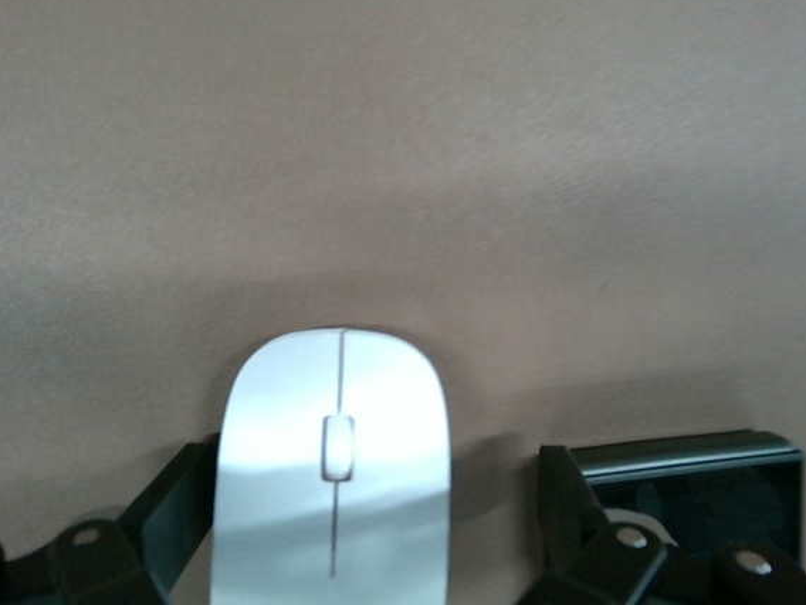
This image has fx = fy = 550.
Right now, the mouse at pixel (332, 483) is 4.0 cm from the gripper tips.
